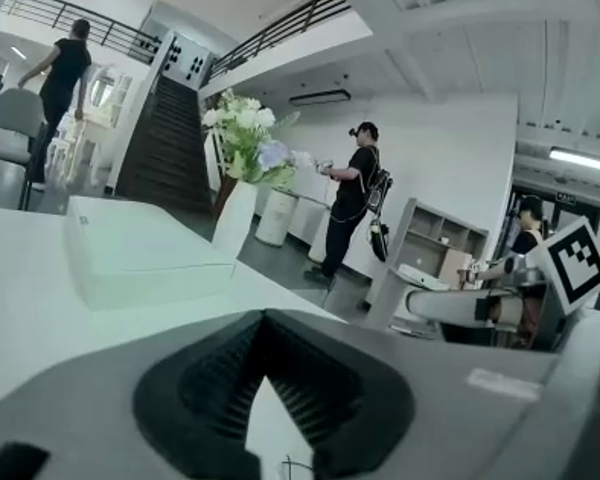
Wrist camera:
The spot at pixel 382,183 and the spot at pixel 305,163: which is further from the camera?
Answer:
The spot at pixel 382,183
The spot at pixel 355,168 and the spot at pixel 317,265: which is further from the camera?
Answer:
The spot at pixel 317,265
How far apart are the spot at pixel 355,168 and the spot at pixel 382,183 in real space, point to point (metres)?
Answer:
0.35 m
Find the distance between the spot at pixel 448,107 and the spot at pixel 305,163. Measure in metres.
Answer:
3.07 m
i need the depth for the spot at pixel 448,107
Measure in metres.
Answer:
2.44 m
Estimate how far from the lens the spot at pixel 119,194 is. Measure in metres.
Answer:
2.16 m
